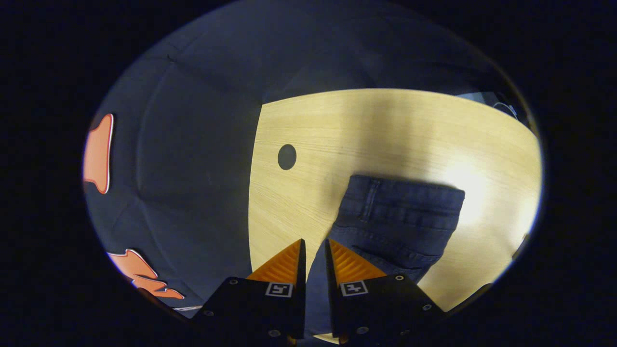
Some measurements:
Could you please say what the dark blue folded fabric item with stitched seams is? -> A pair of jeans
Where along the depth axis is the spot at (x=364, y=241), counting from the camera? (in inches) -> 7.9 inches
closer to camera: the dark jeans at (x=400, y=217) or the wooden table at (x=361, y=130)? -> The dark jeans
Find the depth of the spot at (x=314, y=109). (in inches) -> 10.7 inches
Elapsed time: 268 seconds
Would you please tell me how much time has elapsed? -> 268 seconds
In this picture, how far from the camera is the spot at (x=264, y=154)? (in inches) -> 14.4 inches
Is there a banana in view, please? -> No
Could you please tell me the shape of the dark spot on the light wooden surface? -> Round
